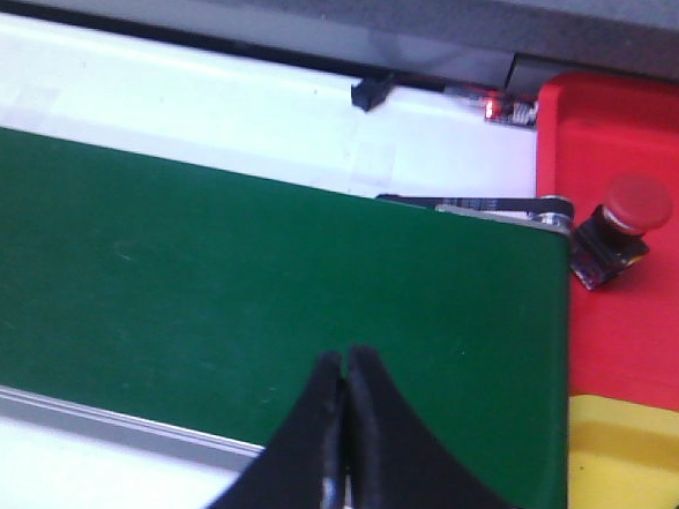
the spot at pixel (x=565, y=421) depth value (inches): 10.5
the spot at pixel (x=583, y=34) farther than the spot at pixel (x=658, y=458) by (inches): 2.9
distant one of the spot at pixel (x=517, y=262), the spot at pixel (x=387, y=136): spot at pixel (x=387, y=136)
estimated 3D distance, the spot at pixel (x=475, y=277) to the spot at pixel (x=583, y=34) (inches): 8.2
distance from camera to the spot at pixel (x=456, y=178) (inches): 16.8
the spot at pixel (x=517, y=262) to the spot at pixel (x=387, y=136) straight line (inches): 7.1
point-to-point distance the spot at pixel (x=658, y=458)–the spot at pixel (x=456, y=178) (inches): 8.7
depth of the spot at pixel (x=475, y=277) (inches): 11.9
